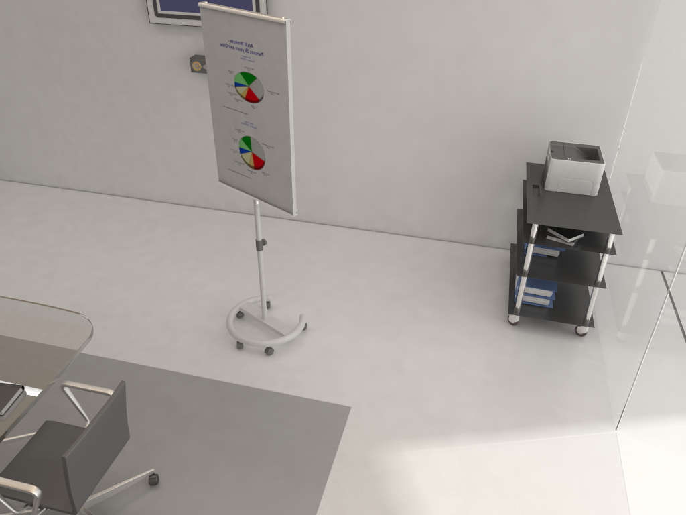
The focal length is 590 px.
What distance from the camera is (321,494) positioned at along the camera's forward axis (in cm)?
304

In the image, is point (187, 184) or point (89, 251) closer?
point (89, 251)

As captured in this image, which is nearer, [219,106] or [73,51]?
[219,106]

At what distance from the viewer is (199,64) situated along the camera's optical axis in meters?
4.78

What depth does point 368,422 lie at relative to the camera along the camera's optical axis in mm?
3453

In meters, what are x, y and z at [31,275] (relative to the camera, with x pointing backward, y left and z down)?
(-4.67, 2.44, 0.14)

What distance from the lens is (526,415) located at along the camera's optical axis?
11.5ft

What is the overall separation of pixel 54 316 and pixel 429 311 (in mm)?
2479

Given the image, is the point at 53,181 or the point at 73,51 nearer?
the point at 73,51

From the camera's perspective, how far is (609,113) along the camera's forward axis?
431 cm

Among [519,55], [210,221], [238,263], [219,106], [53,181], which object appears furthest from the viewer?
[53,181]

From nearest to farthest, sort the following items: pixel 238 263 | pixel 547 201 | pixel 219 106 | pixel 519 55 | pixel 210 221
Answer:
pixel 219 106, pixel 547 201, pixel 519 55, pixel 238 263, pixel 210 221

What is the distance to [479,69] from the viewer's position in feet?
14.4

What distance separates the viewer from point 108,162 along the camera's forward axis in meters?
5.67

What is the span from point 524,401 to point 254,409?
5.36ft

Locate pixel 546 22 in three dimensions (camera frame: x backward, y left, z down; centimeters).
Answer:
(-411, -141, -162)

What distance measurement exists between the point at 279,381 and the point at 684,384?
2212 mm

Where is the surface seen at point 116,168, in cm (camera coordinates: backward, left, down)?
(-568, 217, -85)

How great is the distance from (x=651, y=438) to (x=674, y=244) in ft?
3.08

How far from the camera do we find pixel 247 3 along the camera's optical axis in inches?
177

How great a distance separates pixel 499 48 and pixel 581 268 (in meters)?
1.67

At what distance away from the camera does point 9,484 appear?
2.32m

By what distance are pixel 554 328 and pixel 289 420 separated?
2.00m
